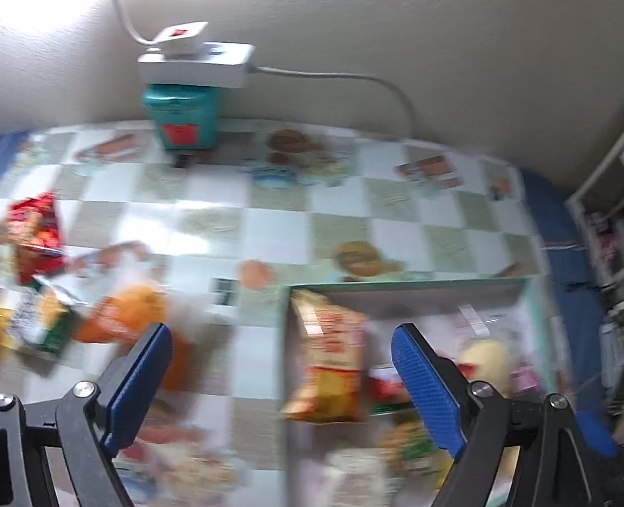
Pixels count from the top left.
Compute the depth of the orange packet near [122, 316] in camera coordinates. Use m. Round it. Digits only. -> 0.19
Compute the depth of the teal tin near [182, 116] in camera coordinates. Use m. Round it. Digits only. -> 0.28
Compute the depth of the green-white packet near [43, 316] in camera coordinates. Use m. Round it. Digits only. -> 0.19
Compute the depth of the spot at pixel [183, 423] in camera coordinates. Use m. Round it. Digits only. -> 0.20
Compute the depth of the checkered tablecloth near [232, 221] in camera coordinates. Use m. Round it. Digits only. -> 0.30
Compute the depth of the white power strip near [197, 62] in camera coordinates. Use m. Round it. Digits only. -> 0.24
